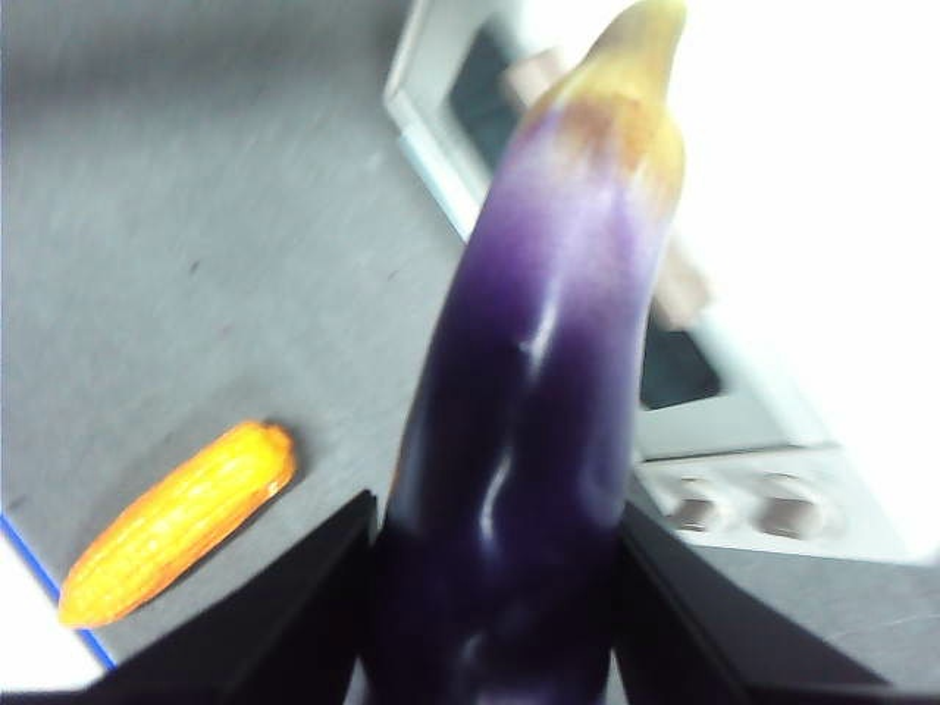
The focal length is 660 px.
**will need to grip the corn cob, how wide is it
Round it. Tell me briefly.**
It measures about 5 centimetres.

